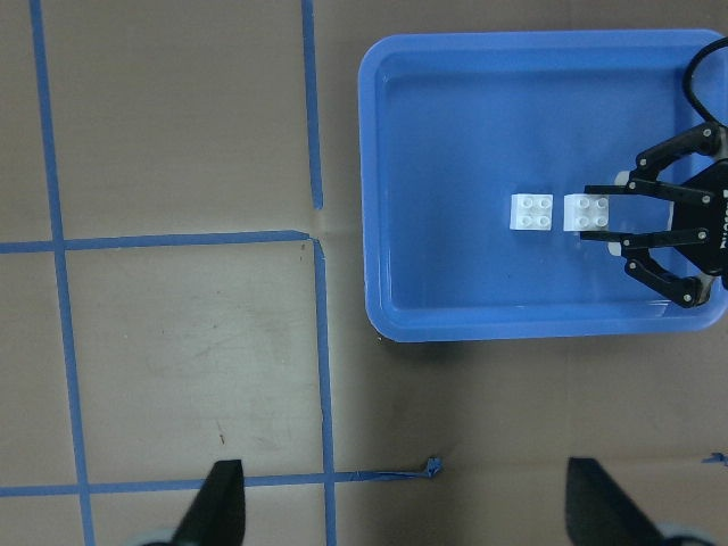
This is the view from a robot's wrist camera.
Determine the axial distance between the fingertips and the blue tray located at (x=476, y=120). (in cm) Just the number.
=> 34.4
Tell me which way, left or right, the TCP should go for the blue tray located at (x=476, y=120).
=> right
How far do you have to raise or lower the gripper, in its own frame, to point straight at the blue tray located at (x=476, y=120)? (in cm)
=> up 16.2
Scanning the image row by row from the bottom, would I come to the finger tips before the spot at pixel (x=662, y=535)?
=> no
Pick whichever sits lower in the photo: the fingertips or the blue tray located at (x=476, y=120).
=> the fingertips
